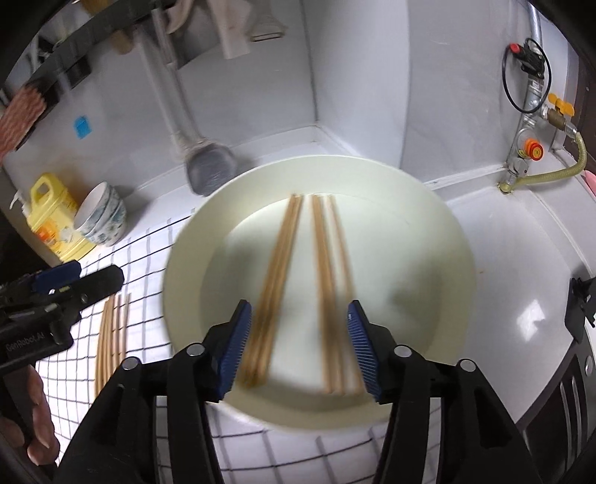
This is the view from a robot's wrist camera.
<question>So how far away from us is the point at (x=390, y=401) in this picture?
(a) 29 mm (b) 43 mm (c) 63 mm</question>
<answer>c</answer>
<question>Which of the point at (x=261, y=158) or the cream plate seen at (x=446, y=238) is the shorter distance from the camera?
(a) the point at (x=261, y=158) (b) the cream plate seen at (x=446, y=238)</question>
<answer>b</answer>
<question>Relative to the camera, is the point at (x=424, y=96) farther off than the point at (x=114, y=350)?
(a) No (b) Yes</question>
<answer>a</answer>
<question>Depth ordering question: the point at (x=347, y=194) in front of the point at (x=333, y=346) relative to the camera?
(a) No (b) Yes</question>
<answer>a</answer>
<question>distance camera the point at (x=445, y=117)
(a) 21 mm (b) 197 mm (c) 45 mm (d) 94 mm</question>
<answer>b</answer>
